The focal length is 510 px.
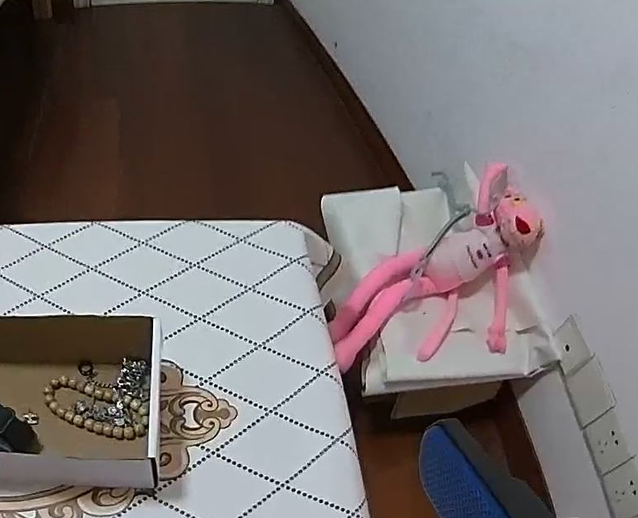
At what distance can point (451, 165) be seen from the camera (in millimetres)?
1125

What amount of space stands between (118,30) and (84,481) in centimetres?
198.2

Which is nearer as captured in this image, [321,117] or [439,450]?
[439,450]

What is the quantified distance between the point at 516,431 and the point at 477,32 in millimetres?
787

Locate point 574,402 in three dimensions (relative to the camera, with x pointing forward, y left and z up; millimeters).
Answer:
(779, -449, -232)

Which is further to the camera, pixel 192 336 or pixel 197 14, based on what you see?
pixel 197 14

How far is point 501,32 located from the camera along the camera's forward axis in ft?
2.90

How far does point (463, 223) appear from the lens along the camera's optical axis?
0.93m

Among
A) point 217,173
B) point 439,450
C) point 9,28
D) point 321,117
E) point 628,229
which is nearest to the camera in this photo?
point 439,450

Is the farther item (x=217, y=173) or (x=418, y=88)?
(x=217, y=173)

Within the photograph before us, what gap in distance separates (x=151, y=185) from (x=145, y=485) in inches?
40.22

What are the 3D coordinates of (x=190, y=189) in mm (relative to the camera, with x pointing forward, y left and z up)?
(1271, 322, 177)

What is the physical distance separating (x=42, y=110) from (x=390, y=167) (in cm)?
107.4

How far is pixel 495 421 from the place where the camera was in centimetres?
97.8

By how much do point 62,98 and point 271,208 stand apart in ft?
2.66

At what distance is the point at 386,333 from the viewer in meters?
0.83

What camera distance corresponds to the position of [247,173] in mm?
1359

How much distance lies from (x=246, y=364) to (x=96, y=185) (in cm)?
94.9

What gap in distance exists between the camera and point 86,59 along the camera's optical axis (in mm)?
1650

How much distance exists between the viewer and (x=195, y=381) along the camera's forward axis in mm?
434

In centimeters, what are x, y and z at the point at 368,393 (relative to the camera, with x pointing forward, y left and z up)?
(78.3, -8.1, -20.8)

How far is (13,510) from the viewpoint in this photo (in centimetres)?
31.2

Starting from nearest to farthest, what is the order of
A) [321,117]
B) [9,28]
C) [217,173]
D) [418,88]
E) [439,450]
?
[439,450]
[418,88]
[217,173]
[321,117]
[9,28]
